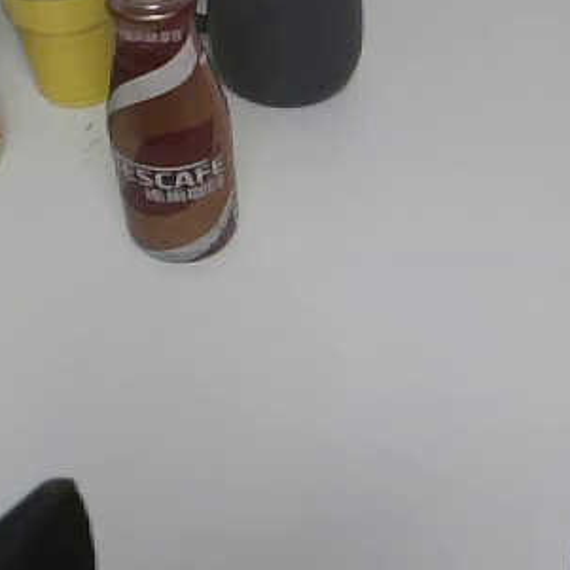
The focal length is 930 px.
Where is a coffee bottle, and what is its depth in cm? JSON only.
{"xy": [169, 122], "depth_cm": 39.7}
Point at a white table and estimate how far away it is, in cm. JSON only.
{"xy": [534, 275], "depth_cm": 45.9}
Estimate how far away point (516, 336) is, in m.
0.436
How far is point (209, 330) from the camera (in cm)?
43.4
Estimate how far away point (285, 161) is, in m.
0.507
